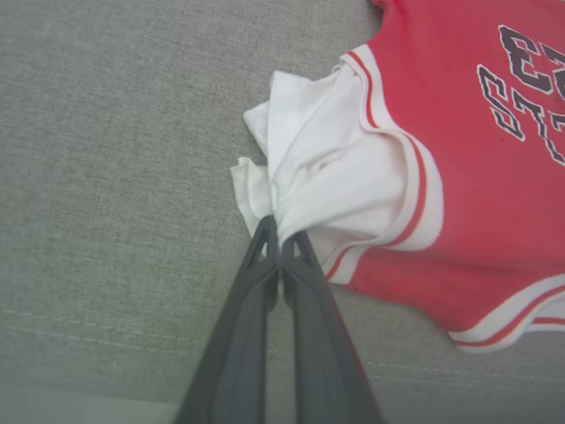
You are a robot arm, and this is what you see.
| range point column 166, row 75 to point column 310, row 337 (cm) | 14.7 |
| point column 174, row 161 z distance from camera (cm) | 13.7 |
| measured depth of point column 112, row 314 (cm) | 12.0 |
